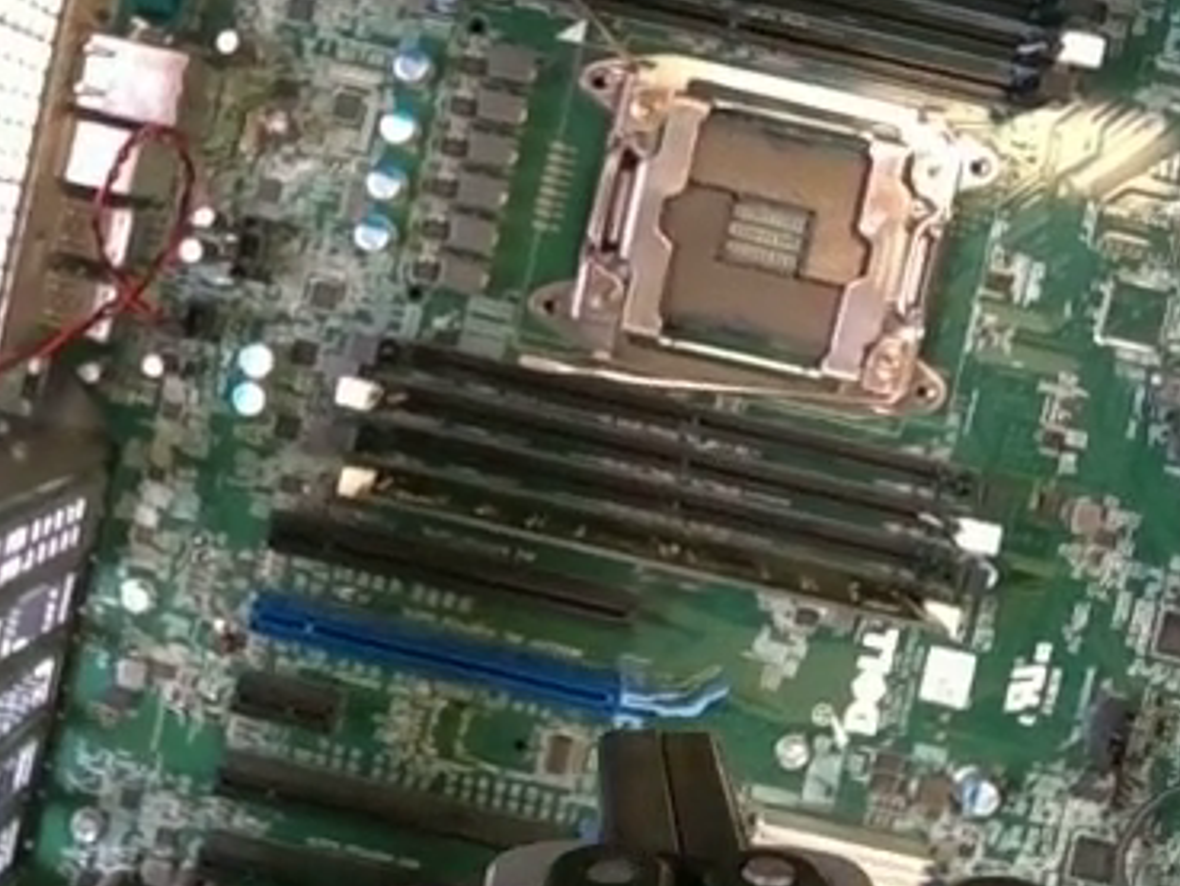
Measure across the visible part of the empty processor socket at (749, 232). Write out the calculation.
Real size ~ 8.2 cm
Endpoints: (595, 199), (933, 272)
Apparent size = sqrt((933 - 595)**2 + (272 - 199)**2) = 346 px
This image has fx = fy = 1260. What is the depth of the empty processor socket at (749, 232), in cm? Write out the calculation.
Distance = focal length * real size / apparent size = 1260 * 8.2 / 346 = 29.9 cm
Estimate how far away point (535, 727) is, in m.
0.307
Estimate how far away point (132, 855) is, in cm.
30.8
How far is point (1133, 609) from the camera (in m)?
0.302
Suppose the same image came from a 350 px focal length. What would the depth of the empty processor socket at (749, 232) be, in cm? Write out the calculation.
Distance = focal length * real size / apparent size = 350 * 8.2 / 346 = 8.3 cm
